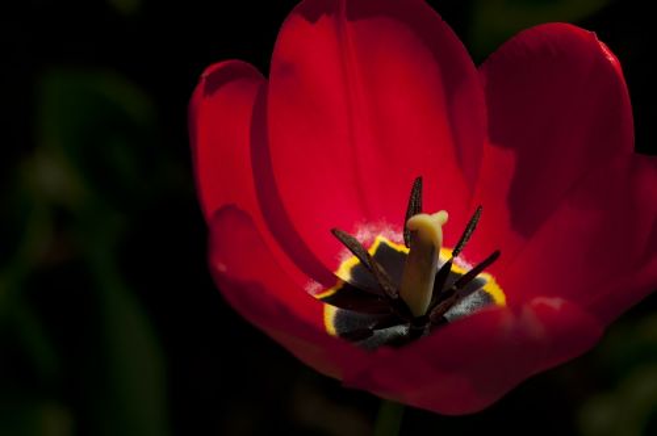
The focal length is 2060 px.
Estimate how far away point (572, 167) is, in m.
0.353
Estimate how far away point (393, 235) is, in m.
0.382
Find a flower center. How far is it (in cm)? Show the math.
Pixel: (407, 283)
Endpoints: (325, 315), (498, 251)
Span in pixels = sqrt((498 - 325)^2 + (315 - 251)^2) = 184 px
True span: about 3.2 cm
Depth = focal length * true span / span in pixels = 2060 * 3.2 / 184 = 35.8 cm
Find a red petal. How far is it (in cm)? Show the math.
Pixel: (547, 129)
Endpoints: (497, 265), (584, 32)
Span in pixels = sqrt((584 - 497)^2 + (265 - 32)^2) = 249 px
True span: about 4.3 cm
Depth = focal length * true span / span in pixels = 2060 * 4.3 / 249 = 35.6 cm
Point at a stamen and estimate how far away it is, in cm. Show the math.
Pixel: (456, 252)
Endpoints: (434, 298), (480, 206)
Span in pixels = sqrt((480 - 434)^2 + (298 - 206)^2) = 103 px
True span: about 1.8 cm
Depth = focal length * true span / span in pixels = 2060 * 1.8 / 103 = 36.0 cm
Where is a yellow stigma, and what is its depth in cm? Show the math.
Pixel: (422, 260)
Endpoints: (413, 314), (430, 216)
Span in pixels = sqrt((430 - 413)^2 + (314 - 216)^2) = 99 px
True span: about 1.7 cm
Depth = focal length * true span / span in pixels = 2060 * 1.7 / 99 = 35.4 cm
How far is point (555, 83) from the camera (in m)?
0.354
